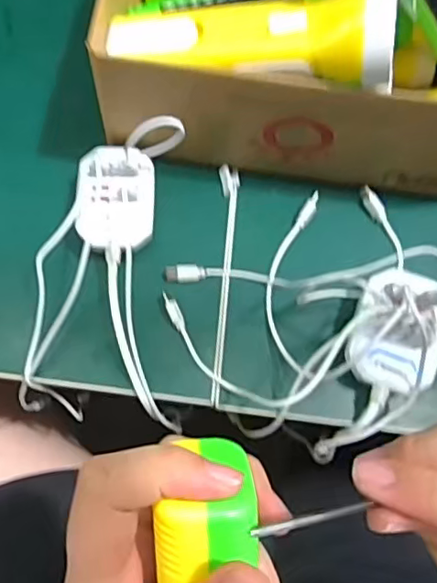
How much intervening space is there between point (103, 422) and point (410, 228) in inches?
14.90

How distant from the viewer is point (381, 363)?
365 mm

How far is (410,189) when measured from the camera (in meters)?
0.417

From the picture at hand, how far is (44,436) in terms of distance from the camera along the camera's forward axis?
514 millimetres

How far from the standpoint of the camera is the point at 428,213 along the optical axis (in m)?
0.423

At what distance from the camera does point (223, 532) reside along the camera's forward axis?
0.174 m

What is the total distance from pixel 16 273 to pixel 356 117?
0.824 ft

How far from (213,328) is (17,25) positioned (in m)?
0.308

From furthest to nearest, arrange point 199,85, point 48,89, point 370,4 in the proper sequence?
1. point 48,89
2. point 199,85
3. point 370,4

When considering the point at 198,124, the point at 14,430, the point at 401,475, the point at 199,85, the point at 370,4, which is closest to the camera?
the point at 401,475

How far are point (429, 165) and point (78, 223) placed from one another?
0.239 m

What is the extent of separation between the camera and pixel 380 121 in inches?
13.77

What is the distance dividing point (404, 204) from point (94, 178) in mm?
226

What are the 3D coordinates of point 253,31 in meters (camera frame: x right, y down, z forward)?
(0.019, -0.149, 0.316)

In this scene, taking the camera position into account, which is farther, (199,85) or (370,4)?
(199,85)

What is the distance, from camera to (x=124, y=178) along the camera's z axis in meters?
0.381

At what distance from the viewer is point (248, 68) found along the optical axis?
1.047 ft

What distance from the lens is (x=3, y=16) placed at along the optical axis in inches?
17.77

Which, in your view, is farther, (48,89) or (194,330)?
(48,89)

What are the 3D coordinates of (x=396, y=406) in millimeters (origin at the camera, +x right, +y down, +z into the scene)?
(108, 70, 374)

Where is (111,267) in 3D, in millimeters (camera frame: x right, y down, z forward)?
(-73, -17, 373)

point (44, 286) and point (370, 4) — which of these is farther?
point (44, 286)

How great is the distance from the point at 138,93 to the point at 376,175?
176 mm
